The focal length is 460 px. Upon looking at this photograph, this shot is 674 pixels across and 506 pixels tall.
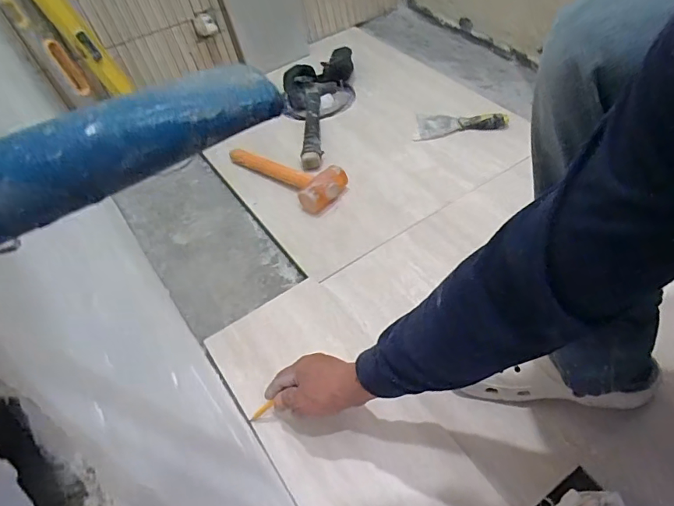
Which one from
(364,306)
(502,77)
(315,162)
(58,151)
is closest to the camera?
(58,151)

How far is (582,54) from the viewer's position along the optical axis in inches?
11.42

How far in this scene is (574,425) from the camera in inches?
21.65

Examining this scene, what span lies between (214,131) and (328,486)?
0.536m

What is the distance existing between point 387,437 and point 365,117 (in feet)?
2.657

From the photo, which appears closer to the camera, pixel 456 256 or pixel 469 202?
pixel 456 256

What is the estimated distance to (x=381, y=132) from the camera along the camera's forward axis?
1080 millimetres

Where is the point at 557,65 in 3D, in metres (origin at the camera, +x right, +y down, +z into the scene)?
(0.154, -0.131, 0.315)

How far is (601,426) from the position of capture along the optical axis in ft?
1.784

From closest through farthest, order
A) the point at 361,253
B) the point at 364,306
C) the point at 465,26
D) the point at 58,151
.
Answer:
the point at 58,151 → the point at 364,306 → the point at 361,253 → the point at 465,26

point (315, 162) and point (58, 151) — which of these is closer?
point (58, 151)

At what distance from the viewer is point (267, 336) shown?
28.74 inches

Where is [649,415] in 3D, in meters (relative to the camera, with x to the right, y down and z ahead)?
(0.403, 0.209, 0.538)

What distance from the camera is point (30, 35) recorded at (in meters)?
1.046

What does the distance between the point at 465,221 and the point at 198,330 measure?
503 mm

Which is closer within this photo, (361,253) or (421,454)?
(421,454)

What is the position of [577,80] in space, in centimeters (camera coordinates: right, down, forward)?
(16.1, -11.5, 29.8)

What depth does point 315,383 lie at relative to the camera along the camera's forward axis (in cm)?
52.6

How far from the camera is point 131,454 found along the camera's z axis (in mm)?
191

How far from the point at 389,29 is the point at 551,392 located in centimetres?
121.5

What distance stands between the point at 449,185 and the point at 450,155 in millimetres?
94

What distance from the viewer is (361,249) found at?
0.831 meters

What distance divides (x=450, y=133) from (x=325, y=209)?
0.341m
